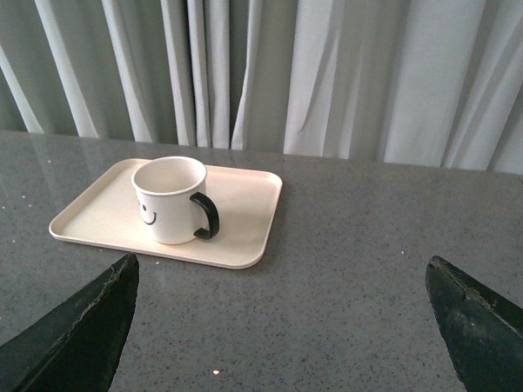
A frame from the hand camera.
Measured from the camera, the mug located at (177, 209) is 42 centimeters away.
To line up with the mug located at (177, 209), the gripper must shift left.
